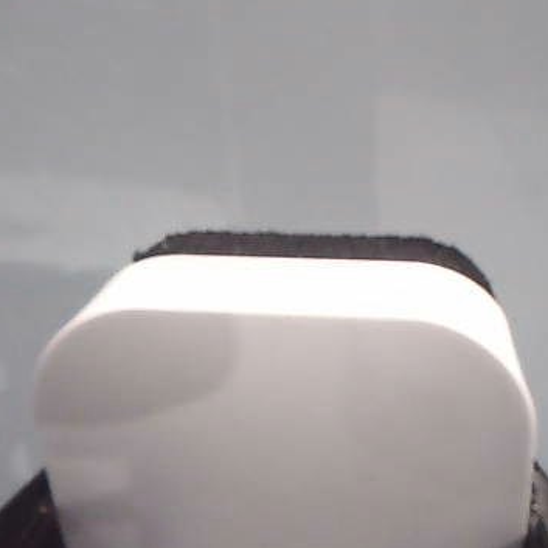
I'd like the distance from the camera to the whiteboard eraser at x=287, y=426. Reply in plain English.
Measured from the camera, the whiteboard eraser at x=287, y=426 is 85 mm away.

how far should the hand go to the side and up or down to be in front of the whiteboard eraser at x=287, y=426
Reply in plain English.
For the TCP to aim directly at the whiteboard eraser at x=287, y=426, the required in-plane correction is 0 mm left and 15 mm up.

